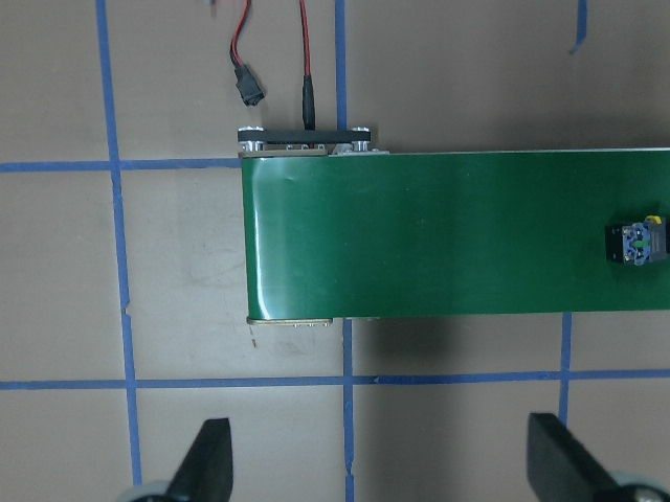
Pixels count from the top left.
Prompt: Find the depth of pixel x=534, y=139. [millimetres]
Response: 504 mm

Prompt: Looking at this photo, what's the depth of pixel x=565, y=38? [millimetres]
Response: 490 mm

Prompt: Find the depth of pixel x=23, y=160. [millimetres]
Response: 505 mm

